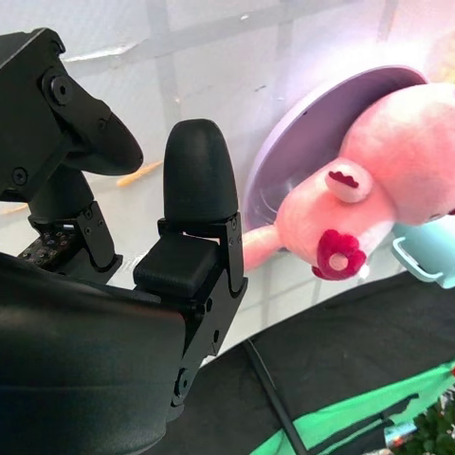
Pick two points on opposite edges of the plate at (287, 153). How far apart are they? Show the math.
True span ~ 15.0 cm
Edges: (244, 199), (391, 66)
Span in the image = sqrt((391 - 244)**2 + (199 - 66)**2) = 198 px
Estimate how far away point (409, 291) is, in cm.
97.9
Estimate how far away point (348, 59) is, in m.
0.30
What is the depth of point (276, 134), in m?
0.29
